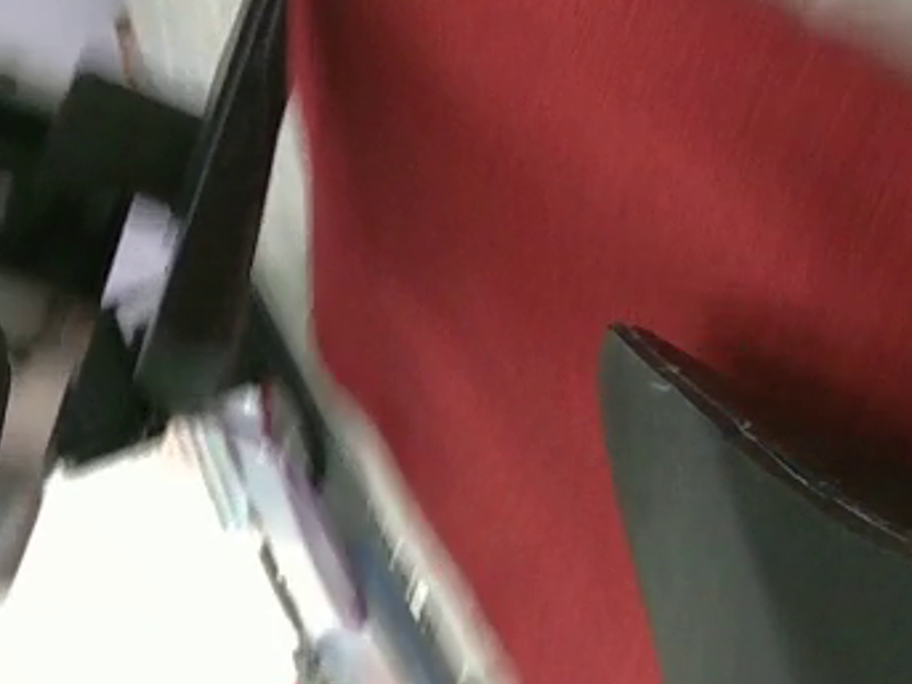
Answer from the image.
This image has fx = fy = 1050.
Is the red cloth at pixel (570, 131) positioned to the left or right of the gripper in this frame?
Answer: right
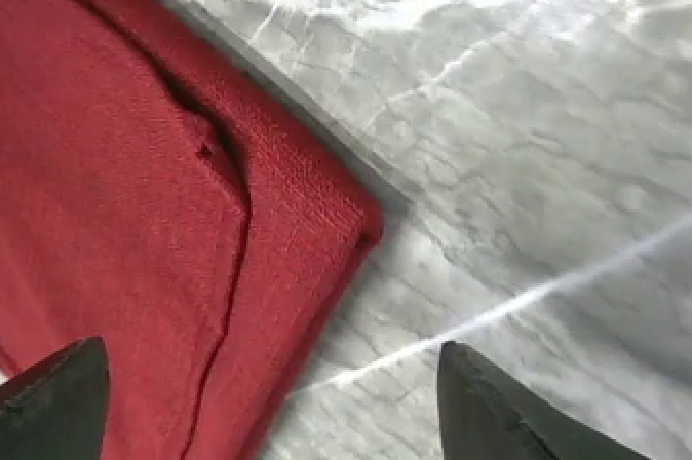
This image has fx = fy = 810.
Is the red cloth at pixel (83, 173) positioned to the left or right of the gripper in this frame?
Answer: left
